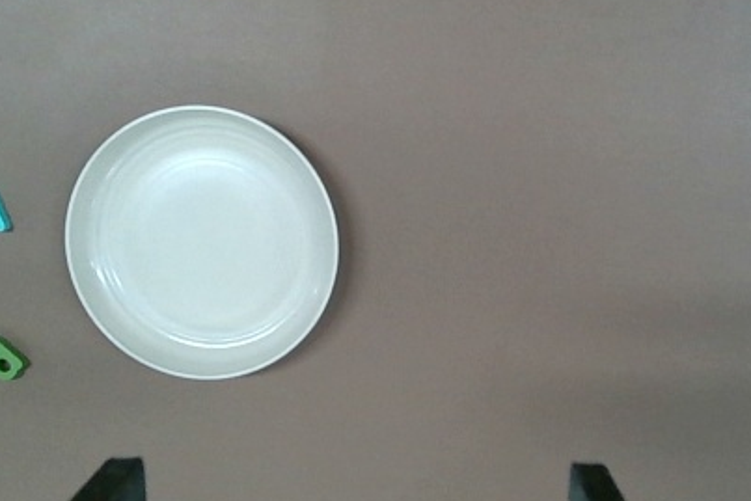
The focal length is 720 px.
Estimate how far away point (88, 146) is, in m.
0.534
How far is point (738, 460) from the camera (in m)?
0.538
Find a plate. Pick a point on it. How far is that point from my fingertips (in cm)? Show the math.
Where the fingertips would meet: at (363, 479), depth ≈ 16.4 cm
Plate: at (202, 218), depth ≈ 53.2 cm
Forward = object depth − fingertip depth = 53.2 − 16.4 = 36.8 cm
Right of the fingertips ≈ -14.3 cm
Down from the fingertips ≈ -5.8 cm
Total distance = √(forward² + right² + down²) = √(36.8² + (-14.3)² + (-5.8)²) = 39.9 cm
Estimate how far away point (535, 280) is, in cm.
53.0
